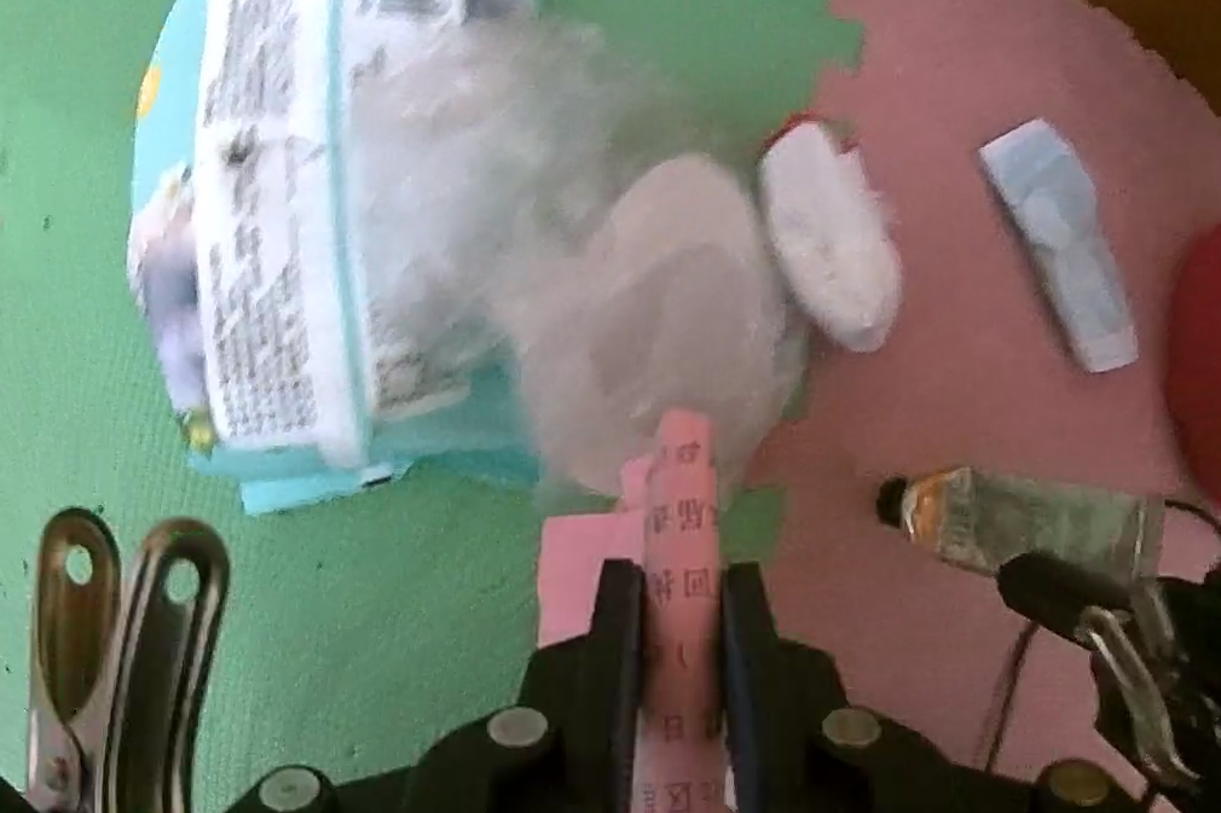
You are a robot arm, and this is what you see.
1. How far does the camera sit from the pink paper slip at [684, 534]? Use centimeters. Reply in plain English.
In this image, the depth of the pink paper slip at [684, 534] is roughly 11.9 centimeters.
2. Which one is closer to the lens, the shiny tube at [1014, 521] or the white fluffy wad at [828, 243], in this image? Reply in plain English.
Weighing the shiny tube at [1014, 521] against the white fluffy wad at [828, 243] for camera distance, the nearer is the shiny tube.
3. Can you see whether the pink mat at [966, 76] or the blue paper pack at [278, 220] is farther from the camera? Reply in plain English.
Of the pink mat at [966, 76] and the blue paper pack at [278, 220], the more remote from the camera is the pink mat.
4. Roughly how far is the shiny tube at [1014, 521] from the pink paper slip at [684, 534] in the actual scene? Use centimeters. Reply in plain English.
The estimated distance from the pink paper slip at [684, 534] to the shiny tube at [1014, 521] is 13.4 centimeters.
